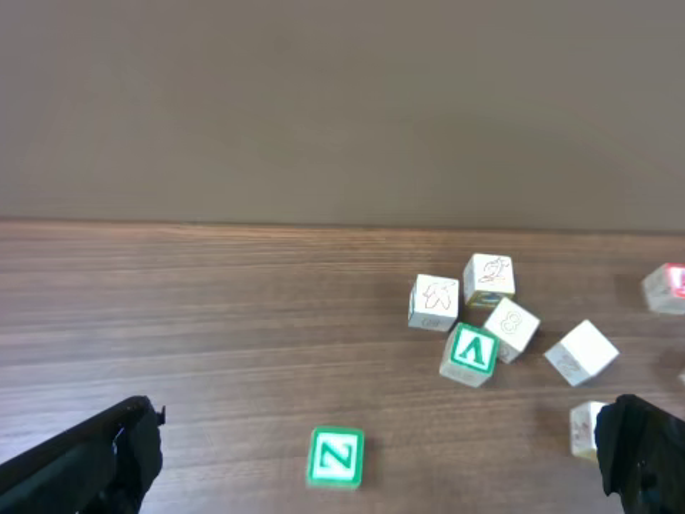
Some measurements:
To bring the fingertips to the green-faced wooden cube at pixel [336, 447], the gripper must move 29 millimeters to the left, 147 millimeters down and 124 millimeters forward.
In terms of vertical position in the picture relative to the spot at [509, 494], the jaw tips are further up.
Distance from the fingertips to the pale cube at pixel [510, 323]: 248 millimeters.
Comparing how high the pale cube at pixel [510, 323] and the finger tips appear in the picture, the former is higher.
